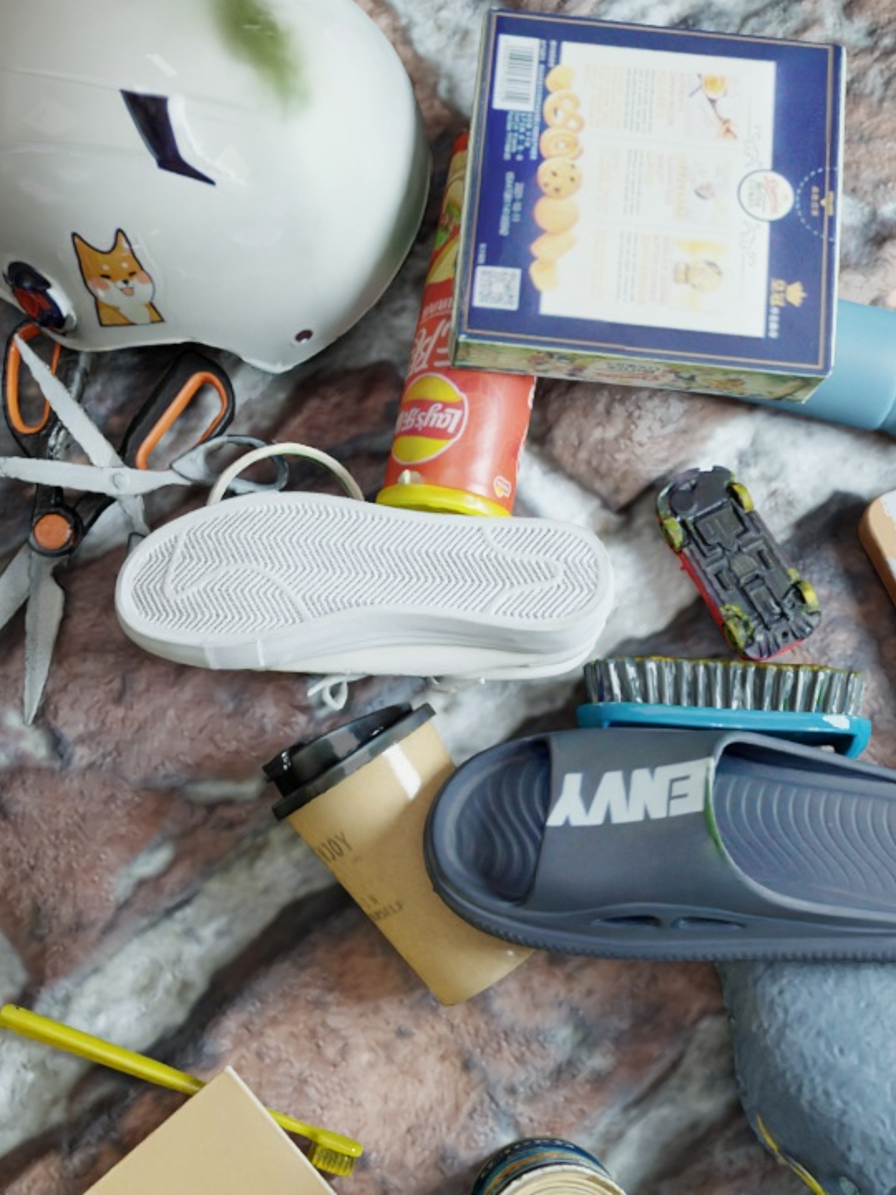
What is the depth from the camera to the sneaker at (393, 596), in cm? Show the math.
Opposite edges: (116, 577), (613, 593)
Real size parallel to the image plane ≈ 24.8 cm
Apparent size = √((613 − 116)² + (593 − 577)²) = 497 px
Focal length ≈ 1520 px
Depth = focal length × real size ÷ apparent size = 1520 × 24.8 ÷ 497 = 75.8 cm
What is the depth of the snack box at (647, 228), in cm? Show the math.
Opposite edges: (463, 206), (838, 206)
Real size parallel to the image plane ≈ 18.5 cm
Apparent size = 838 − 463 = 375 px
Depth = focal length × real size ÷ apparent size = 1520 × 18.5 ÷ 375 = 75.0 cm
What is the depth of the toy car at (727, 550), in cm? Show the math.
Opposite edges: (680, 473), (792, 649)
Real size parallel to the image plane ≈ 10.8 cm
Apparent size = √((792 − 680)² + (649 − 473)²) = 209 px
Depth = focal length × real size ÷ apparent size = 1520 × 10.8 ÷ 209 = 78.5 cm
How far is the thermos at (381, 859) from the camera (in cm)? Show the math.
Opposite edges: (338, 728), (456, 1005)
Real size parallel to the image plane ≈ 14.5 cm
Apparent size = √((456 − 338)² + (1005 − 728)²) = 301 px
Depth = focal length × real size ÷ apparent size = 1520 × 14.5 ÷ 301 = 73.2 cm
